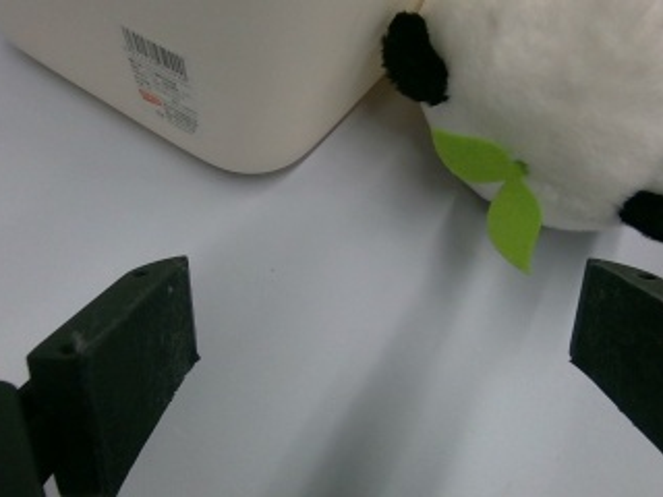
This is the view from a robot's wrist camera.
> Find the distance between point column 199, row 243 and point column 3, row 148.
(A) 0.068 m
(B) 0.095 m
(B)
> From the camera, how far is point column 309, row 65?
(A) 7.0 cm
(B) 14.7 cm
(B)
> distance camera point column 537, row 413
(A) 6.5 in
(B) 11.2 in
(A)
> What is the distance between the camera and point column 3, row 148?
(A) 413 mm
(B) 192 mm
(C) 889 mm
(B)
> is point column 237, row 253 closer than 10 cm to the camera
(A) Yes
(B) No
(B)
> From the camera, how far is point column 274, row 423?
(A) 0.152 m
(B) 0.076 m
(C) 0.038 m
(A)
